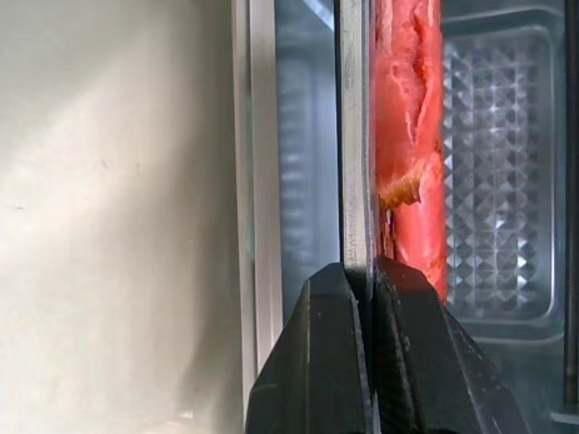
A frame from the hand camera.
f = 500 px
Quick one: depth of pixel <549, 289>? I need it in inches.
Answer:
Estimated at 12.7in.
ok so pixel <488, 209> and the sausage at <409, 83>, which one is further away from the camera in this shot
Answer:
That would be pixel <488, 209>.
